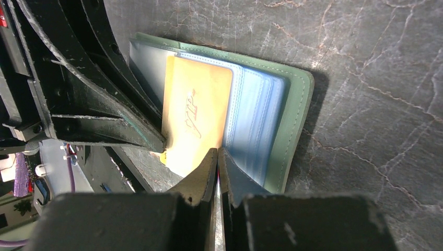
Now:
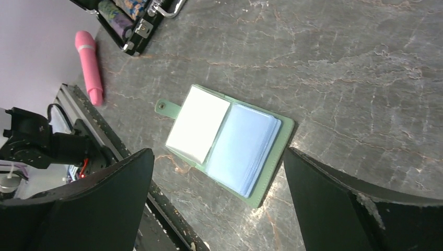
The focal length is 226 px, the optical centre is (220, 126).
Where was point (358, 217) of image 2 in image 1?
on the gripper
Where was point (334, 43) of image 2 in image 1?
out of view
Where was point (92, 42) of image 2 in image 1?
out of view
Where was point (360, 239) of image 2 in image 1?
on the gripper
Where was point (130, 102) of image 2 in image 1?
hidden
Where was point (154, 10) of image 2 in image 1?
out of view
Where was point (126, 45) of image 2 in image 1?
out of view
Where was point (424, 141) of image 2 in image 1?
out of view
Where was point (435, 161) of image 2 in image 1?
out of view
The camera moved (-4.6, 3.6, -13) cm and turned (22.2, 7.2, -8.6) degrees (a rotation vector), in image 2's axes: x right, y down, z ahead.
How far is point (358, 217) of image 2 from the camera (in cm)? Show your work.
Match in image 1: it moves with the camera, so can't triangulate
Depth: about 7.0 cm
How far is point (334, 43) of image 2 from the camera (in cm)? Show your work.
Match in image 1: out of view, so can't triangulate
Depth: about 23.4 cm
